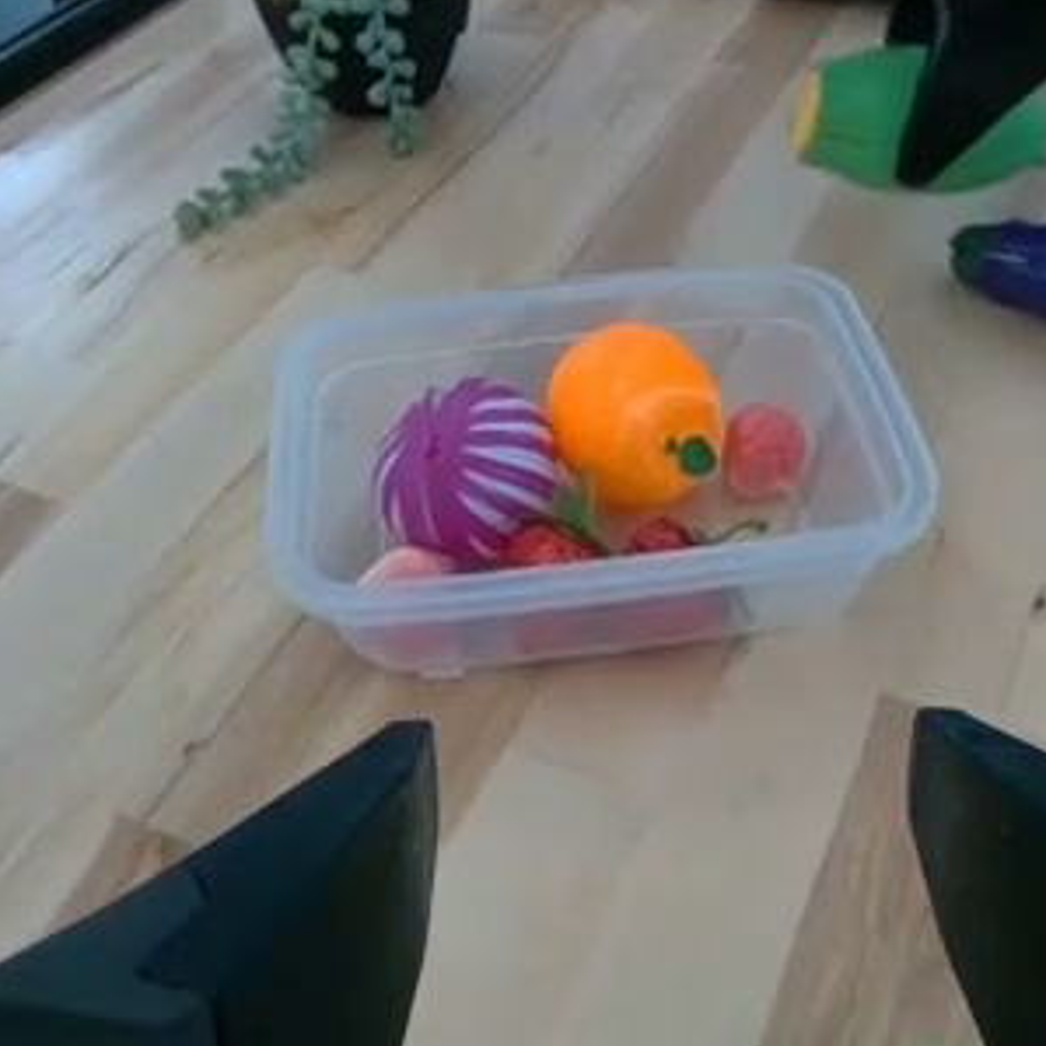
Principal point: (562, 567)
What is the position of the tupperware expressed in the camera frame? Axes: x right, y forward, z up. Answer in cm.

(6.7, 35.7, 7.6)

